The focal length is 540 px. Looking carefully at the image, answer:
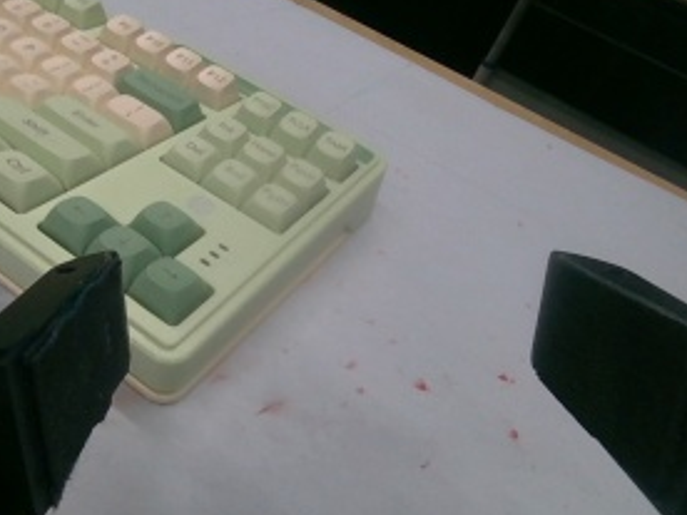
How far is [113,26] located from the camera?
24.8 centimetres

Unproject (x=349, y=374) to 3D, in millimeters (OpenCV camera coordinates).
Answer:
(2, 42, 194)

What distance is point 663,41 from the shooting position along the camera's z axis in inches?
57.41

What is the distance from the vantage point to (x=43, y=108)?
0.642ft

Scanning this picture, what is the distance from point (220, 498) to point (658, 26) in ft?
5.455

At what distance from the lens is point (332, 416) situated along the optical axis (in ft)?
0.583

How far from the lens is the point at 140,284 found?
15.5cm

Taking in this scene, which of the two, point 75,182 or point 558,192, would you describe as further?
point 558,192

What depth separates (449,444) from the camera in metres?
0.188

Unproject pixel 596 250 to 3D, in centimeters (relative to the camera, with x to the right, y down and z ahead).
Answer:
(14.7, -0.4, 33.4)

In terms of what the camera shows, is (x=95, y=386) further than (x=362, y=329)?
No

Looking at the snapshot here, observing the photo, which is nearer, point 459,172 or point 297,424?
point 297,424

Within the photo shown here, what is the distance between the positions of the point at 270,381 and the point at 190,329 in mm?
37

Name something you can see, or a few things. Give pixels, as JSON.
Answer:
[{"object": "arrow keys", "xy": [123, 250]}]

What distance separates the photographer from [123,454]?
143mm

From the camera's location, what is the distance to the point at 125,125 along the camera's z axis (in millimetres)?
207

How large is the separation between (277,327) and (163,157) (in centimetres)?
7.9
